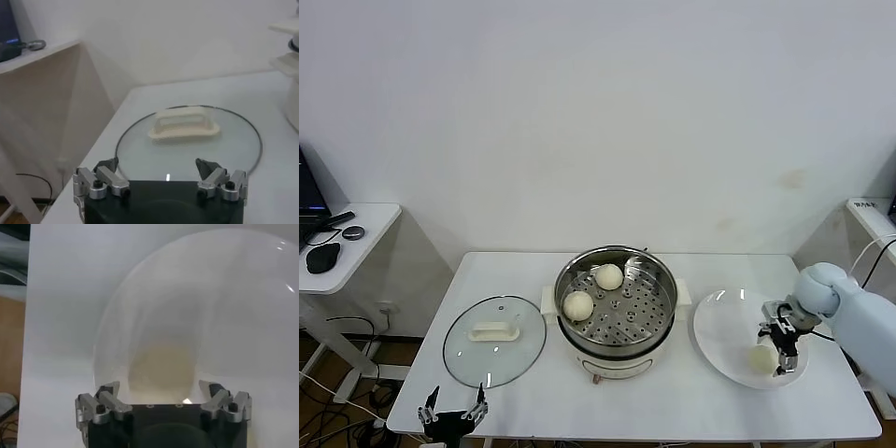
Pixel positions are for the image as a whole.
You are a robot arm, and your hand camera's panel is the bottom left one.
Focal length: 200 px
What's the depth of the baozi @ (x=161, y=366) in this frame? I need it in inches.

9.8 in

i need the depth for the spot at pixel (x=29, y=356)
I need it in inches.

10.2 in

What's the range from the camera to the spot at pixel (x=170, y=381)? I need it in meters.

0.250 m

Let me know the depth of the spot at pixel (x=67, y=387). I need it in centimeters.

25.9 cm

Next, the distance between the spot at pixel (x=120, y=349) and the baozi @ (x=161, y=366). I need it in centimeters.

5.5 cm

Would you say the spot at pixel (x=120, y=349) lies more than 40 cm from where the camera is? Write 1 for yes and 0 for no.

0

